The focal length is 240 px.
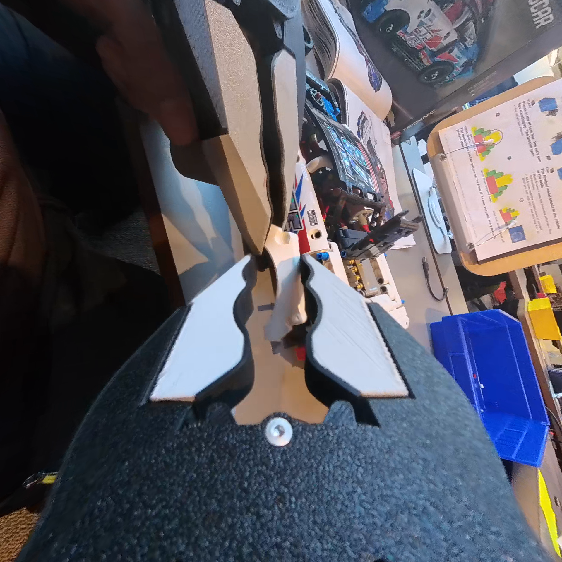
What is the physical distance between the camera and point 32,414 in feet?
0.503

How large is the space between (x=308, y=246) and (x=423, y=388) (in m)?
0.120

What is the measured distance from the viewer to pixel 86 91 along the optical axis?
0.222 meters

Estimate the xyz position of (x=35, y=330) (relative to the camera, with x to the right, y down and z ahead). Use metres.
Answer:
(-0.171, 0.035, 0.164)

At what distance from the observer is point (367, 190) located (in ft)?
0.641

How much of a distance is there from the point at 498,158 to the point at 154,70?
62.7cm

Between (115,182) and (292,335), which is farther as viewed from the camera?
(115,182)

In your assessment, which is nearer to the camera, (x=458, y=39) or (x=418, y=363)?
(x=418, y=363)

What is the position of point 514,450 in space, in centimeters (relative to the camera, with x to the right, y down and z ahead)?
(34.6, 25.2, 34.9)

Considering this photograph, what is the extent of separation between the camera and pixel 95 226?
0.704 meters

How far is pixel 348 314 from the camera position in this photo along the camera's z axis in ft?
0.296

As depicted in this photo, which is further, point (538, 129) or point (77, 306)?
point (538, 129)

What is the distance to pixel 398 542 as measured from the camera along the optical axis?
0.038m

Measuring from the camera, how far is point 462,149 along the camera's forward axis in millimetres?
481

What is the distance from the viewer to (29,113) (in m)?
0.196

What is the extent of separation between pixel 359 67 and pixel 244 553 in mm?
531

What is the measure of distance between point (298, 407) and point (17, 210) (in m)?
0.235
